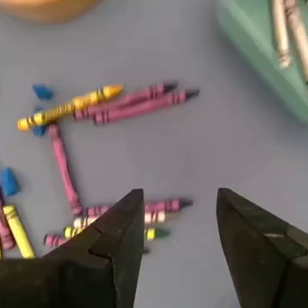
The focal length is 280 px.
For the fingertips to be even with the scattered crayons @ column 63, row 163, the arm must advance 12.7 cm.
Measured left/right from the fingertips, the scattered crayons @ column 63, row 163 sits 9.1 cm to the left.
